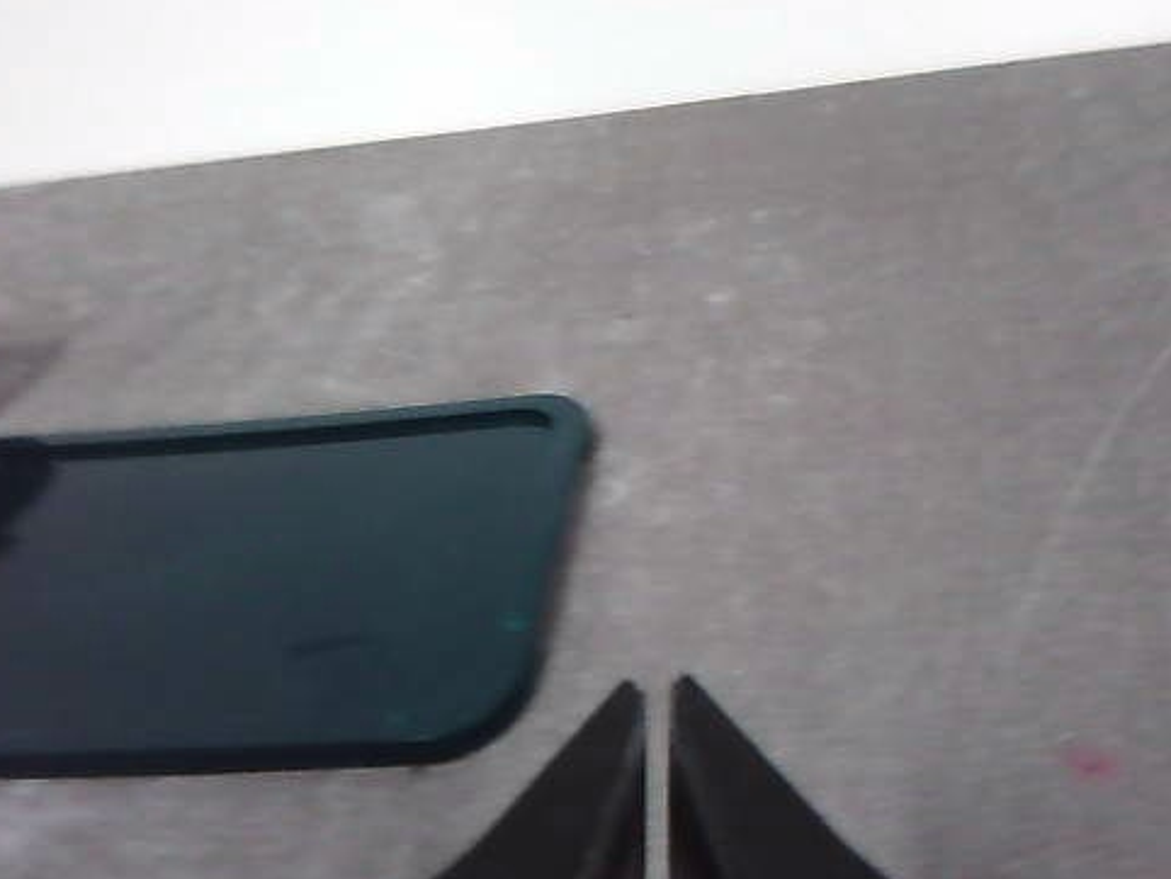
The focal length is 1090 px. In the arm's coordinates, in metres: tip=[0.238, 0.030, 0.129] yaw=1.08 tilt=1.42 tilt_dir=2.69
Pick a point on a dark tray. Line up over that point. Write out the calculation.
Dark tray: pixel (217, 600)
Where the gripper would land: below the image
Offset right in the image ≈ -0.159 m
Offset up in the image ≈ 0.180 m
Image right, in the arm's axes = (cos(yaw), sin(yaw)) = (cos(1.08), sin(1.08)) = (0.471, 0.882)
Image up, in the arm's axes = (-sin(yaw), cos(yaw)) = (-0.882, 0.471)
Move = offset right * image right + offset up * image up = -0.159 * (0.471, 0.882) + 0.180 * (-0.882, 0.471) = (-0.234, -0.055) m
Goal = tip + move = (0.238, 0.030) + (-0.234, -0.055) = (0.004, -0.025) m
Length of the move = sqrt((-0.234)^2 + (-0.055)^2) = 0.240 m
Lined up before moving (within 0.02 m)? 0.240 >= 0.02, so no
